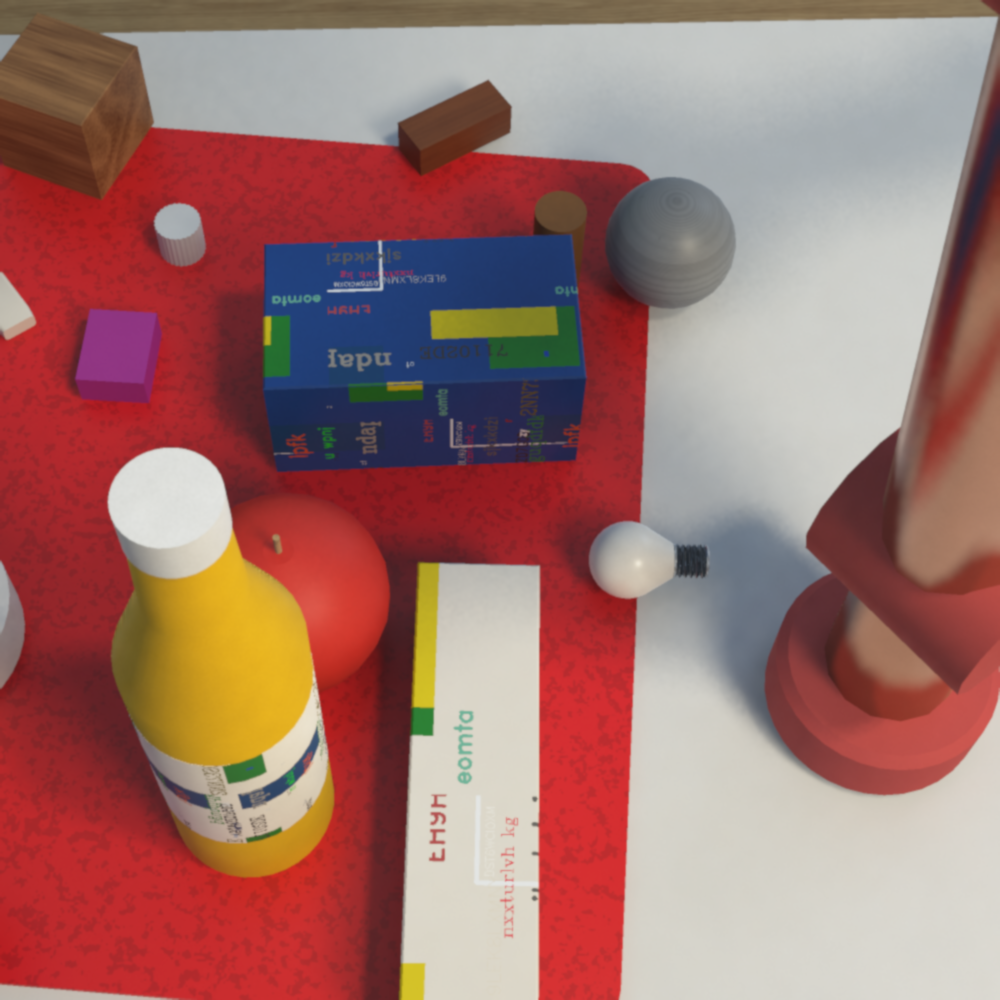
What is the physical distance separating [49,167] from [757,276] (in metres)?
0.325

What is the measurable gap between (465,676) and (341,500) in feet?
0.377

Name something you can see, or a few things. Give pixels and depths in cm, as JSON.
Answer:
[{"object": "ball", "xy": [670, 242], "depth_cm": 71.4}]

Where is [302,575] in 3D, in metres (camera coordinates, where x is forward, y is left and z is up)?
(0.611, 0.071, -0.027)

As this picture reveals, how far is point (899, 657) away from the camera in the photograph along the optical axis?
58.7cm

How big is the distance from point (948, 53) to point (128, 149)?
40.2cm

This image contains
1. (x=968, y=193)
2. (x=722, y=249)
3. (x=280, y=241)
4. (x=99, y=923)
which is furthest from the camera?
(x=280, y=241)

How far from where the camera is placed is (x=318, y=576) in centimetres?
61.3

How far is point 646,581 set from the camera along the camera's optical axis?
0.669 metres

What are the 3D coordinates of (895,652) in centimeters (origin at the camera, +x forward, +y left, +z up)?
(58.7, -13.6, -5.2)

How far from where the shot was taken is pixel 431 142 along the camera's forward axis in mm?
780

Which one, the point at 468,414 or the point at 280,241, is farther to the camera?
the point at 280,241

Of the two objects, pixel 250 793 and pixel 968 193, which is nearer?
pixel 968 193

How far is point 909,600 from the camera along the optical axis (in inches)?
21.44

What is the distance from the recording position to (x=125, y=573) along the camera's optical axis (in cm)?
68.8

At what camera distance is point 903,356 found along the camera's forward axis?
75.4 centimetres

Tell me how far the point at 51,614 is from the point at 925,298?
0.405 metres

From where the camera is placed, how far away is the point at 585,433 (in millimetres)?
727
